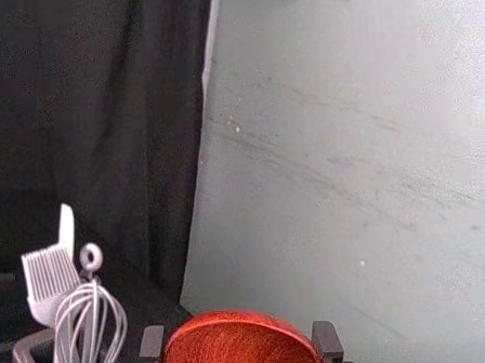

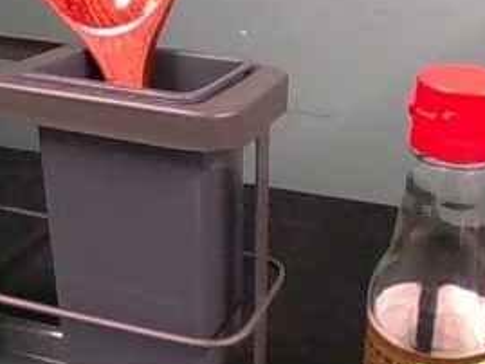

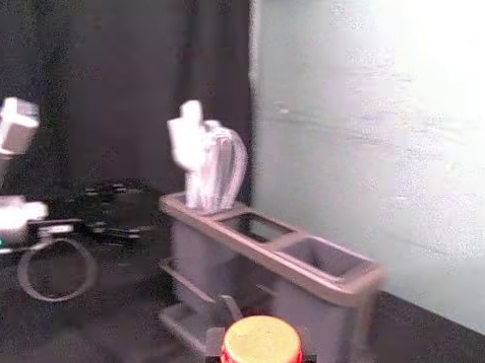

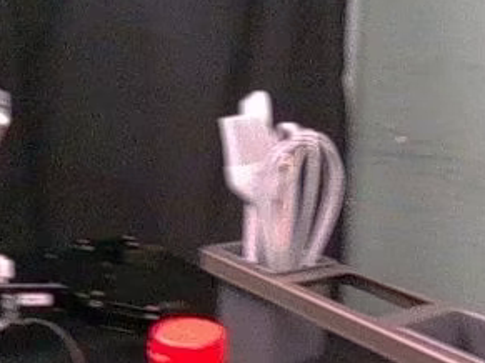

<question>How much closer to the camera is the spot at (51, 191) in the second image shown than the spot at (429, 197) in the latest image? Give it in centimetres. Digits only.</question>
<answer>71.1</answer>
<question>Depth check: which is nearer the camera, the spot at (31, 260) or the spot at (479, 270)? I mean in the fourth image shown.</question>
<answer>spot at (31, 260)</answer>
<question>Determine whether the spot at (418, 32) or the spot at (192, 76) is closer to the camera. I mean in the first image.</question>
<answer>spot at (418, 32)</answer>
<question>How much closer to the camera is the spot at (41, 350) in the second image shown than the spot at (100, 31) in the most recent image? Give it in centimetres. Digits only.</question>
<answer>57.7</answer>
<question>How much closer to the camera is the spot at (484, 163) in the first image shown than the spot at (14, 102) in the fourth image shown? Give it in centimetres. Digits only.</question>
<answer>26.2</answer>
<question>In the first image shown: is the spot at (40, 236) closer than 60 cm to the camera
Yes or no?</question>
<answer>No</answer>
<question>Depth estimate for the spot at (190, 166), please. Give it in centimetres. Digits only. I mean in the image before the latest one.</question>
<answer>40.2</answer>
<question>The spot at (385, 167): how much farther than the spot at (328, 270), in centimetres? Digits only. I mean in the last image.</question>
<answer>62.6</answer>
